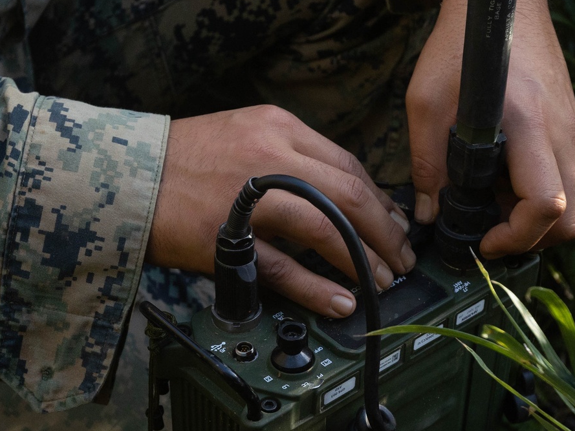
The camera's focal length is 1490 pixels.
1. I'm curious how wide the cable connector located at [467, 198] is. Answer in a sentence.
Edge to edge, the cable connector located at [467, 198] spans 3.1 cm.
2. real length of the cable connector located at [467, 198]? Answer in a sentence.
The overall length of the cable connector located at [467, 198] works out to 6.4 cm.
